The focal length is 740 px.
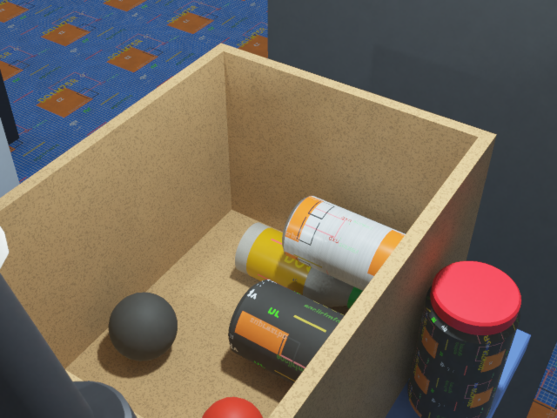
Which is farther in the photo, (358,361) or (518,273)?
(518,273)

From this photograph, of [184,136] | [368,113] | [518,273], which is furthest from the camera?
[518,273]

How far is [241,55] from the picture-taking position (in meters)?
0.755

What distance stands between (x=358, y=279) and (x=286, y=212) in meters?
0.179

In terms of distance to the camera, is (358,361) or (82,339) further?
(82,339)

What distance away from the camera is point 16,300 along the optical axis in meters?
0.207

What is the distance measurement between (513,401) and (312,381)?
39.97 inches

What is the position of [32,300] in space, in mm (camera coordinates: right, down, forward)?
(-215, 79, 647)

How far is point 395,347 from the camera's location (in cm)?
61.4

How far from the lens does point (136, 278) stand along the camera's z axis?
777mm

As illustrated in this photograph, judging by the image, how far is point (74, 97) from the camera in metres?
2.677

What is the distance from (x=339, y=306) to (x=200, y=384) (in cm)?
17.1

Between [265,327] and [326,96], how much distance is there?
23.0 cm

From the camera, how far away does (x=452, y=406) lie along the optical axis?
64.8 centimetres

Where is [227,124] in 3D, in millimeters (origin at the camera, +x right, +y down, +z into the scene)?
(-56, -93, 822)

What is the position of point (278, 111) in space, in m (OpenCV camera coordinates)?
(0.000, -0.101, 0.767)

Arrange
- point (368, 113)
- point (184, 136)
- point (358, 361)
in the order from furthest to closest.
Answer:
point (184, 136)
point (368, 113)
point (358, 361)

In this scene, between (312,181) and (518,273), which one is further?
(518,273)

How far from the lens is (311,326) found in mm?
668

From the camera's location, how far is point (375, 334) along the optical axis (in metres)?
0.539

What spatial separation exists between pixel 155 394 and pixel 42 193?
0.741 feet

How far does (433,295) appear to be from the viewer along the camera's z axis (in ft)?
1.980

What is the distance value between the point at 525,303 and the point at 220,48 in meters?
0.712
